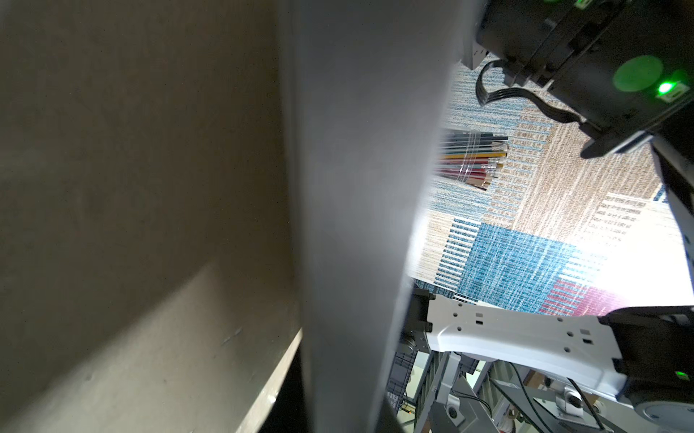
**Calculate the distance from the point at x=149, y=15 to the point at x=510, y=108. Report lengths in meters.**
Approximately 0.609 m.

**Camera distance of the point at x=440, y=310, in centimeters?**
Somewhere near 35.5 cm.

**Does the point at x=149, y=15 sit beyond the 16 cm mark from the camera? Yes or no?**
No

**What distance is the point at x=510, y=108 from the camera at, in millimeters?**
496 mm, roughly.

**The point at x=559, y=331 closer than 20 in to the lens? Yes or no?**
Yes

